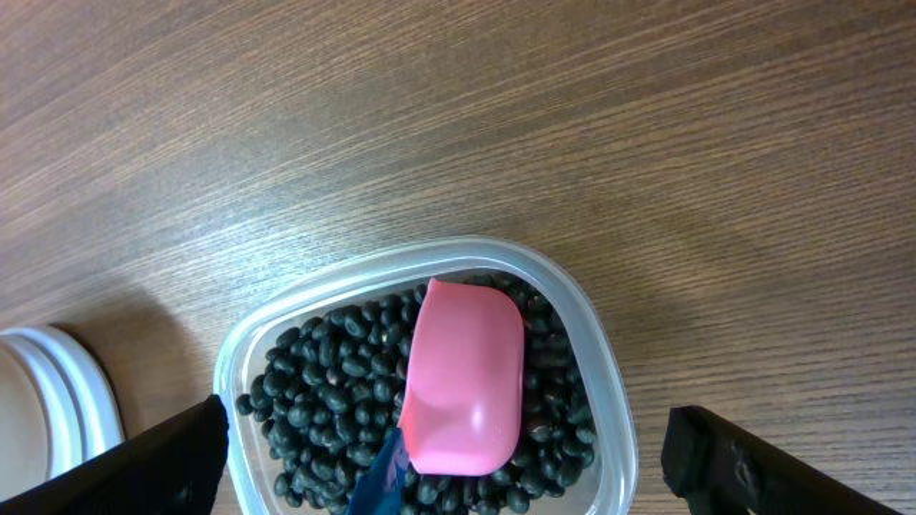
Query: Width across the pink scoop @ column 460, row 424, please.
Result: 0.041 m
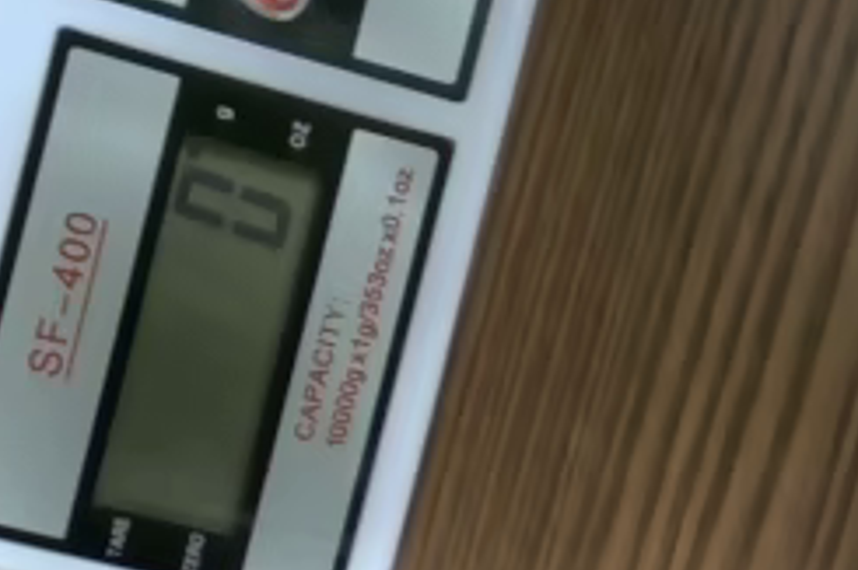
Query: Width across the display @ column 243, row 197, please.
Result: 0.020 m
